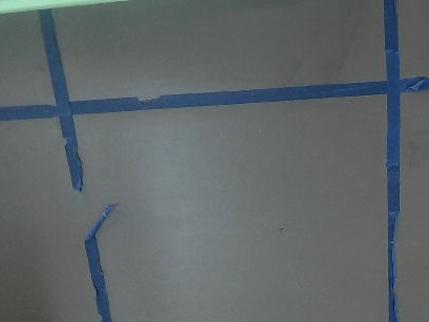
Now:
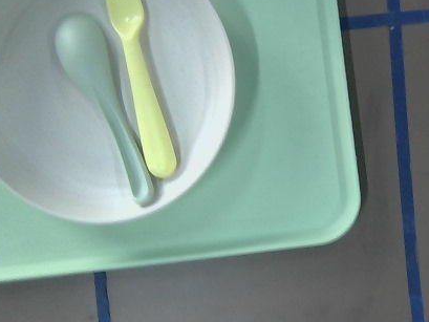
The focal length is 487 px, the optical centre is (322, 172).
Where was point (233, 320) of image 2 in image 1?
[198, 73]
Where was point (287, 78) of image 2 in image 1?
out of view
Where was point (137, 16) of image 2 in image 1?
out of view
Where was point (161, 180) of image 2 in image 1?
out of view
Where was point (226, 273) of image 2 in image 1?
[188, 19]
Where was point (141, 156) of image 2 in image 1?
out of view
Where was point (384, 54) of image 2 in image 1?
out of view
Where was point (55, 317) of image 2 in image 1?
out of view
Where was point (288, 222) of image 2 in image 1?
out of view
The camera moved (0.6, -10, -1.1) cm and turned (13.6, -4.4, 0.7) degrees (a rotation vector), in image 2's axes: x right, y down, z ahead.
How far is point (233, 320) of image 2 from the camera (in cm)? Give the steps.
Same point in image 1: (198, 73)
Lens distortion: small
Without the rotation = (198, 73) rotated by (-13.6, 4.4, -0.7) degrees = (239, 192)
Disparity in y = 192 - 320 = -128 px
Pixels from centre = 192 - 172 = 20 px
Depth = (focal length * move down - pixels from centre * move ahead) / disparity = (487 * (-10) - 20 * (-1.1)) / (-128) = (-4870 - (-22)) / (-128) = -4848 / (-128) = 37.9 cm
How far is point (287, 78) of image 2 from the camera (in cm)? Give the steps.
Same point in image 1: out of view, so can't triangulate
Depth: about 36.7 cm
